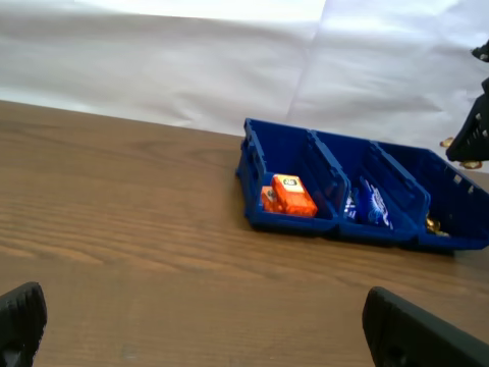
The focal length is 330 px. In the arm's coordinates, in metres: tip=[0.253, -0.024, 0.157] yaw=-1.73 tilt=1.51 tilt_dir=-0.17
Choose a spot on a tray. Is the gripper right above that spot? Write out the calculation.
Tray: pixel (286, 219)
Where the gripper would land: below the image
Gap right in the image ≈ 0.111 m
Gap up in the image ≈ 0.242 m
Image right, in the arm's axes = (cos(yaw), sin(yaw)) = (cos(-1.73), sin(-1.73)) = (-0.159, -0.987)
Image up, in the arm's axes = (-sin(yaw), cos(yaw)) = (0.987, -0.159)
Move = gap right * image right + gap up * image up = 0.111 * (-0.159, -0.987) + 0.242 * (0.987, -0.159) = (0.221, -0.148) m
Target = tip + move = (0.253, -0.024) + (0.221, -0.148) = (0.474, -0.172) m
Length of the move = sqrt(0.221^2 + (-0.148)^2) = 0.266 m
Lined up (within 0.02 m)? 0.266 >= 0.02, so no
